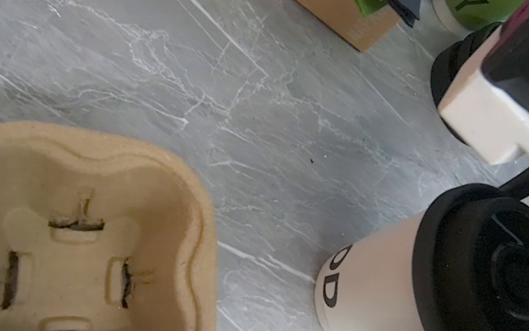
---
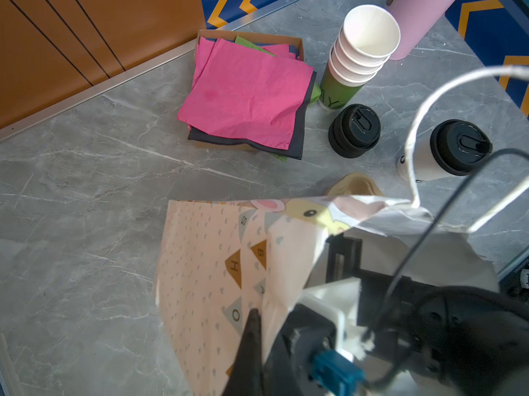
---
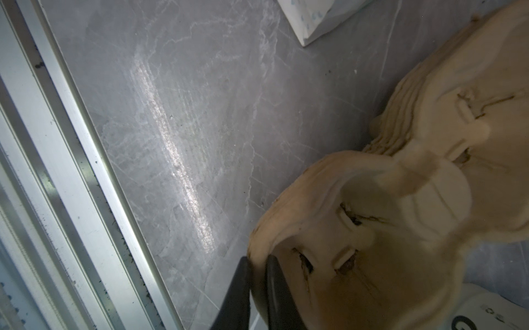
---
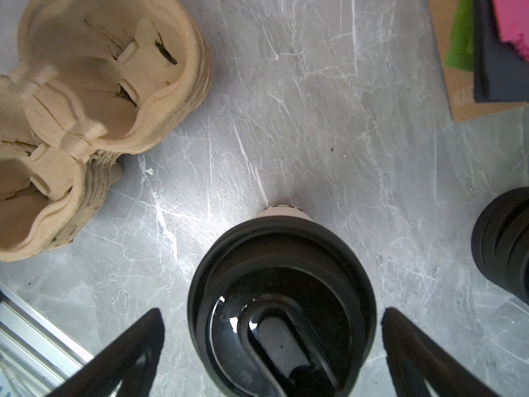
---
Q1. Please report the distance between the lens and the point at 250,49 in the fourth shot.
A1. Approx. 19.2 centimeters

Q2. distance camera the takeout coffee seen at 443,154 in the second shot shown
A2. Approx. 35.8 centimeters

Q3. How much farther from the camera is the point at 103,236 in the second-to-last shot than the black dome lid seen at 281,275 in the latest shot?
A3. 5.7 centimeters

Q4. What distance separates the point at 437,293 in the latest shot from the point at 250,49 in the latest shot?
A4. Approx. 27.2 centimeters

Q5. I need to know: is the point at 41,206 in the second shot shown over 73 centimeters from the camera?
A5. No

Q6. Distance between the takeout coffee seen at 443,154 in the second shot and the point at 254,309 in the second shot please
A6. Approx. 40.8 centimeters

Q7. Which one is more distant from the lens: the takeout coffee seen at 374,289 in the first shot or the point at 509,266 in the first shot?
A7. The takeout coffee seen at 374,289 in the first shot

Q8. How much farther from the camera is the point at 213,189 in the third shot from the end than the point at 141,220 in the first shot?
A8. 21.6 centimeters

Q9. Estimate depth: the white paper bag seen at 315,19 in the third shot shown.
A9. Approx. 11.4 centimeters

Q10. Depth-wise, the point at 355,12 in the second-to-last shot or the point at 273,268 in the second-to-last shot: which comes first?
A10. The point at 273,268 in the second-to-last shot

